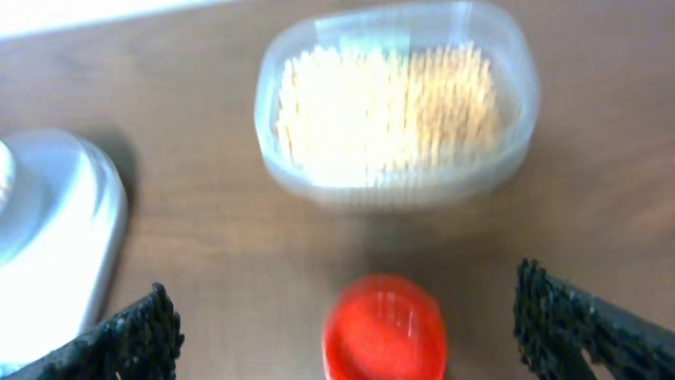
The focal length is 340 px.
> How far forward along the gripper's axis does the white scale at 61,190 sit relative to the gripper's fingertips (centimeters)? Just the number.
14.9
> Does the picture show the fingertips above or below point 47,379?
Above.
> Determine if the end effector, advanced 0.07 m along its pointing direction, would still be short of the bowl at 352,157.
Yes.
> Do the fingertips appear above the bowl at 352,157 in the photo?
No.
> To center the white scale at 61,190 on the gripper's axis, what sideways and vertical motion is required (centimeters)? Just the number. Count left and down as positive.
(+19.8, +3.2)
